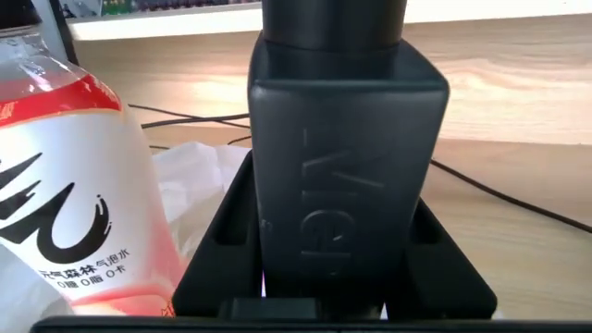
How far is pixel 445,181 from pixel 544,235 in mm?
I get 102 millimeters.
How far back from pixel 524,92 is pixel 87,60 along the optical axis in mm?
Roughly 105 millimeters farther from the camera.
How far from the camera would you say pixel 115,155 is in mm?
That's 121 millimeters.
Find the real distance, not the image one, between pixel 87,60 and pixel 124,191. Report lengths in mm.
452 millimeters or so.
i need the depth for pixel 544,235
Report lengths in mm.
Roughly 266 millimeters.
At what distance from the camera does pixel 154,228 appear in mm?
Maybe 148 millimeters.
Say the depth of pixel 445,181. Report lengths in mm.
Approximately 343 millimeters.
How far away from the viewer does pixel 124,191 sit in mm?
126 millimeters.
